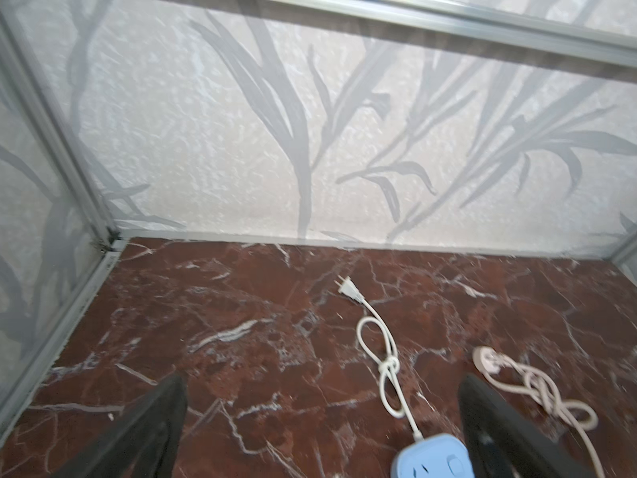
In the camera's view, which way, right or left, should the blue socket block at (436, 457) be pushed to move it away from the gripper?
Right

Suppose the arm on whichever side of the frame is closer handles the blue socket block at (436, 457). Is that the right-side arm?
Yes

